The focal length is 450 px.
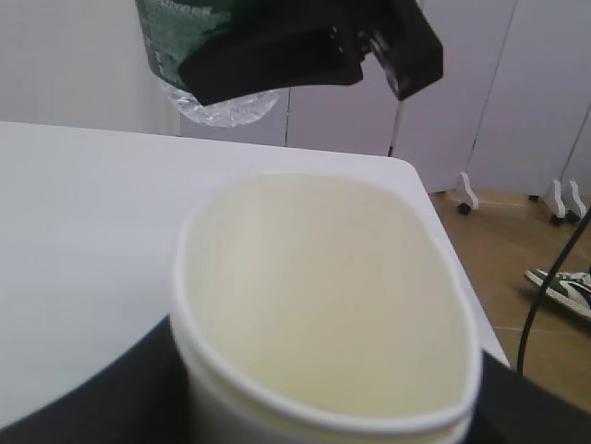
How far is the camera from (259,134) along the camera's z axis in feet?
5.226

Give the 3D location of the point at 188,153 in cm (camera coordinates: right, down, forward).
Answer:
(-11.6, -5.9, 49.6)

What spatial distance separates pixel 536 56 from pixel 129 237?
5.498 feet

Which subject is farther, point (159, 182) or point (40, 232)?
point (159, 182)

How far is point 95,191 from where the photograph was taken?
16.05 inches

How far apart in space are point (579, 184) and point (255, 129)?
1388mm

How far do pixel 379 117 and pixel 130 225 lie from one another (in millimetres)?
1352

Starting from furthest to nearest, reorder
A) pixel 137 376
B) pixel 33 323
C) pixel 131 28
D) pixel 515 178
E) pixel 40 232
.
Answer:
pixel 515 178 > pixel 131 28 > pixel 40 232 > pixel 33 323 > pixel 137 376

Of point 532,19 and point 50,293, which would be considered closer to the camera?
point 50,293

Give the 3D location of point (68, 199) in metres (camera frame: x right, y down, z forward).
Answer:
(-0.194, -0.006, 0.391)

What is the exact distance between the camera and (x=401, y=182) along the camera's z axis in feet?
1.579

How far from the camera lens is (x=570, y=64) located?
1630 mm

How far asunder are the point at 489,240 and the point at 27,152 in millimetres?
1626

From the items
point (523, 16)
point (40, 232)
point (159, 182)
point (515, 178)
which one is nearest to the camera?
point (40, 232)

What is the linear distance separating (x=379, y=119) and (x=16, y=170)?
1.337 m

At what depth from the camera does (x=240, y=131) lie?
5.174ft

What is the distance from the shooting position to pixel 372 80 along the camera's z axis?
5.008 ft

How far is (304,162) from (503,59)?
54.65 inches

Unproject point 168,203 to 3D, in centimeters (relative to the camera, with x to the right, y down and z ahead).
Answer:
(-11.2, -0.3, 40.1)

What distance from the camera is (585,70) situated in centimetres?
164.6

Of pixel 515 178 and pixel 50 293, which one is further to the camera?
pixel 515 178

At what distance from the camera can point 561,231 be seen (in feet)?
6.043

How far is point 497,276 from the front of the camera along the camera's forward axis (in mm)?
1544
